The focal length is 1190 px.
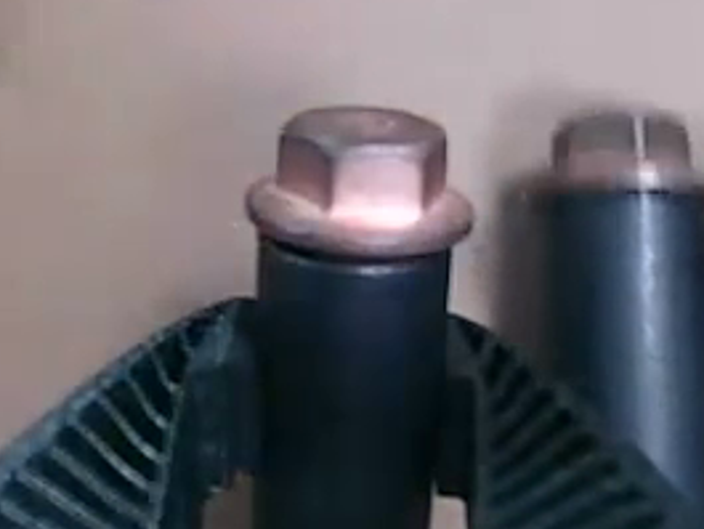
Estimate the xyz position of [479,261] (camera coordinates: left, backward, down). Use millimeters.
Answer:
(-17, -155, 0)

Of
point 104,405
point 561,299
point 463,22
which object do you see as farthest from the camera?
point 463,22

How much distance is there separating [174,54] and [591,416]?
3.44 inches

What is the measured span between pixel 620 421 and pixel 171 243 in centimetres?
6.6

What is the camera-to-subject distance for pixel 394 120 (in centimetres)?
12.0

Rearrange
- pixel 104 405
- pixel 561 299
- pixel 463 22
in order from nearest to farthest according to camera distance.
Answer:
pixel 104 405
pixel 561 299
pixel 463 22

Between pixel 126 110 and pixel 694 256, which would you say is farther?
pixel 126 110

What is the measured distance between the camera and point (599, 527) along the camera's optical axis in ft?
0.33

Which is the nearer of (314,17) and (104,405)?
(104,405)

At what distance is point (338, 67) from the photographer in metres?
0.17

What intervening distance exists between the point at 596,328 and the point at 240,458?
1.64 inches

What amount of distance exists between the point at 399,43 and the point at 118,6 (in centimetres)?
4.3

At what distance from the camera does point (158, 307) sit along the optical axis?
0.16m

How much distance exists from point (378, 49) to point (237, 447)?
6.4cm

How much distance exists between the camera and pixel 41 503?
0.10m

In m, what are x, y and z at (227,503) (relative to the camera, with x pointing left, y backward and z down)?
(0.016, -0.153, 0.030)

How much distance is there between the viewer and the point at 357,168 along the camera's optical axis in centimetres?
11.4

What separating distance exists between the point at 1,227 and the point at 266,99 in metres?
0.04

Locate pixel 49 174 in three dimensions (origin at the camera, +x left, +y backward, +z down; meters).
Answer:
(0.043, -0.171, -0.013)

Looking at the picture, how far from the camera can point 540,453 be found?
4.30 inches

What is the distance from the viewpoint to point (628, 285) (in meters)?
0.13

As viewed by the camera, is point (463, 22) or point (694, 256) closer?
point (694, 256)

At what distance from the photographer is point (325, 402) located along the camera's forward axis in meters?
0.12
